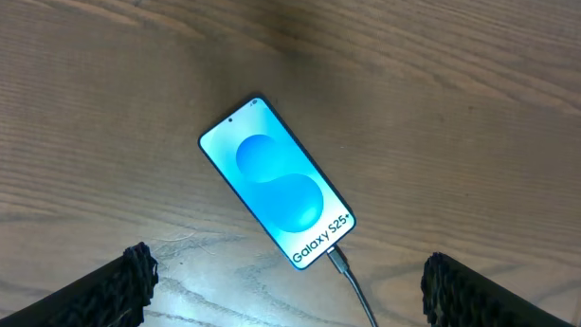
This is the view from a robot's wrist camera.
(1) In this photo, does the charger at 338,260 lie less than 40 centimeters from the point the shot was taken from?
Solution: yes
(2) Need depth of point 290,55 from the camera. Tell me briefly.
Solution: It's 30.5 centimeters away.
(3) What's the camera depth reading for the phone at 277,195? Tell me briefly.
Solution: I'd say 28.6 centimeters.
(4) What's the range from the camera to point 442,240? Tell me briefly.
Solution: It's about 32.0 centimeters away.
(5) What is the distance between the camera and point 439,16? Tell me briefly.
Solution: Approximately 33.6 centimeters.
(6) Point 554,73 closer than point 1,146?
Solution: no
